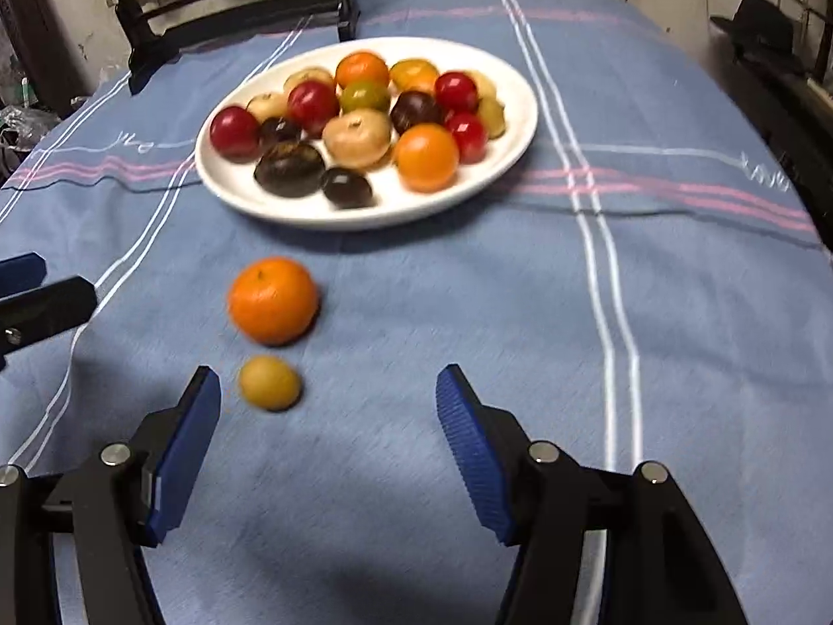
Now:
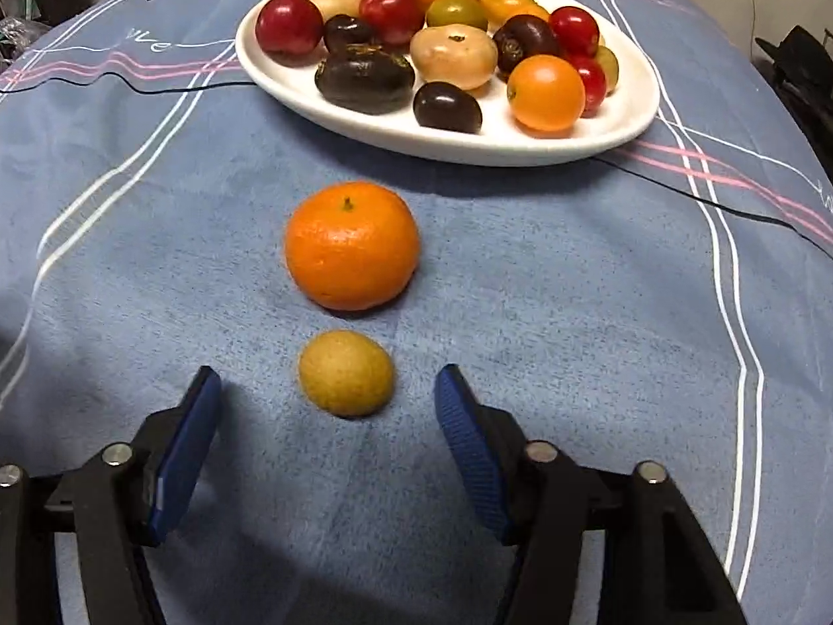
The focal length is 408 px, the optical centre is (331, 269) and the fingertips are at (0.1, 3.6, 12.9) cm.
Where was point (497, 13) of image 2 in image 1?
[402, 84]
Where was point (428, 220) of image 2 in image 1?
[332, 274]
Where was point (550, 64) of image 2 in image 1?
[424, 132]
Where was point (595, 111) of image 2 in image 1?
[480, 157]
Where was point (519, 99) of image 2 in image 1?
[401, 167]
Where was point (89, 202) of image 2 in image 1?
[103, 286]
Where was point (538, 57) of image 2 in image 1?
[417, 127]
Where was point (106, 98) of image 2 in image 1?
[107, 201]
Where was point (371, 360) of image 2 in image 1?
[277, 372]
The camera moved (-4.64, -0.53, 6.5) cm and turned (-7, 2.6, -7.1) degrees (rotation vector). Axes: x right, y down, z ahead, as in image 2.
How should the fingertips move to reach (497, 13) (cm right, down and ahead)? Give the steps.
Same point in image 1: (402, 84)
Lens distortion: too large to triangulate
Estimated depth ≈ 21.1 cm
Right of the camera ≈ 10.8 cm
Down from the camera ≈ -16.6 cm
From the fingertips = (right, down, depth) - fingertips = (10.8, -16.6, 21.1) - (0.1, 3.6, 12.9) = (10.7, -20.2, 8.2) cm
Is that point where the fingertips would close? no
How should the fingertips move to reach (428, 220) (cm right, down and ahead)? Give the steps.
Same point in image 1: (332, 274)
Lens distortion: small
With the camera's turn undone = (332, 274) rotated by (7, -2.6, 7.1) degrees = (316, 223)
Shift in x = 316 - 428 = -112 px
Pixels from centre = 316 - 331 = -15 px
Depth = (focal length · move right - pixels from centre · move ahead) / shift = (408 · (-4.64) - (-15) · 6.5) / (-112) = (-1893.12 - (-97.5)) / (-112) = -1795.62 / (-112) = 16.0 cm
Right of the camera = (x - centre x) · depth / focal length = (428 - 331) · 16.0 / 408 = 3.8 cm
Down from the camera = (y - centre y) · depth / focal length = (220 - 269) · 16.0 / 408 = -1.9 cm
From the fingertips = (right, down, depth) - fingertips = (3.8, -1.9, 16.0) - (0.1, 3.6, 12.9) = (3.7, -5.5, 3.1) cm
Is that point where the fingertips would close? no
